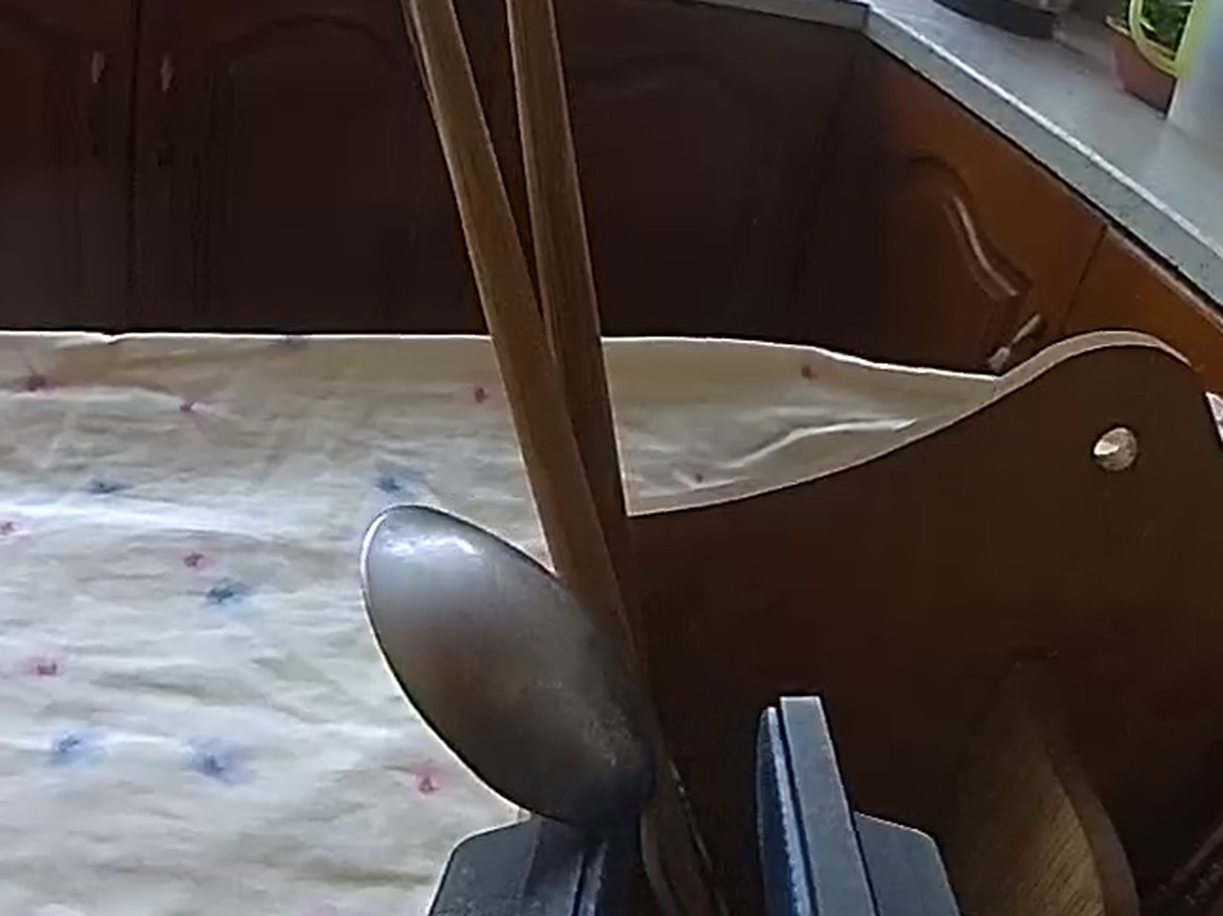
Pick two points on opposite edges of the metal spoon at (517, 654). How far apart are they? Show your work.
Real size ≈ 1.8 cm
Endpoints: (437, 735), (576, 596)
Apparent size = √((576 − 437)² + (735 − 596)²) = 197 px
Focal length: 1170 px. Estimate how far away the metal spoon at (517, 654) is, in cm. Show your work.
Depth = focal length × real size ÷ apparent size = 1170 × 1.8 ÷ 197 = 10.7 cm
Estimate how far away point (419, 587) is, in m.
0.100
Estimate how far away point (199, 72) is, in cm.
99.7
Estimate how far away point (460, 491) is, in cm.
38.2
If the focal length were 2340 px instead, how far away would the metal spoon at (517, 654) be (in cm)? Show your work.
Depth = focal length × real size ÷ apparent size = 2340 × 1.8 ÷ 197 = 21.4 cm
